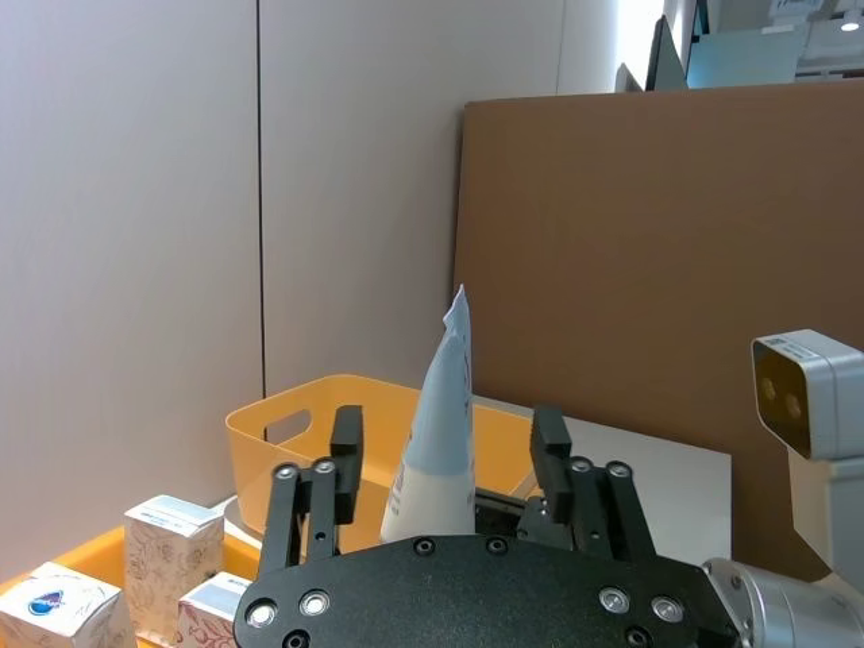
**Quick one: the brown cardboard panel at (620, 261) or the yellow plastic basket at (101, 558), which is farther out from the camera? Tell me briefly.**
The brown cardboard panel.

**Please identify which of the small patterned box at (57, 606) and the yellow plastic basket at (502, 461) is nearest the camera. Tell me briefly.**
Looks like the small patterned box.

